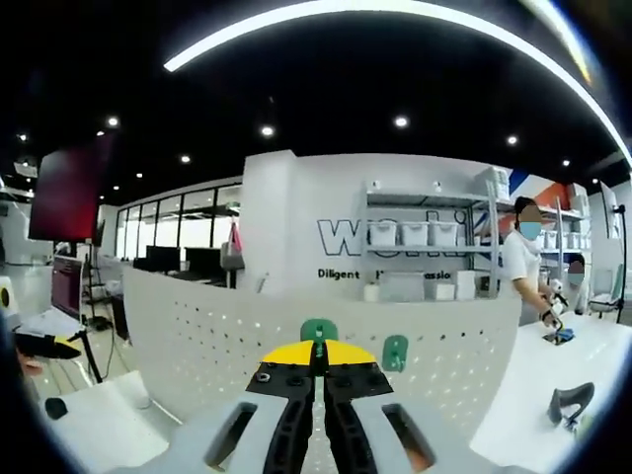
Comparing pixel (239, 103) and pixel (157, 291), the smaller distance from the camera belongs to pixel (157, 291).
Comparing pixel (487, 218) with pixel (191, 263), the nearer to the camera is pixel (487, 218).
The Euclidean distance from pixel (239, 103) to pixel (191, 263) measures 2.90 metres.
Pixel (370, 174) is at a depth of 2.64 metres.
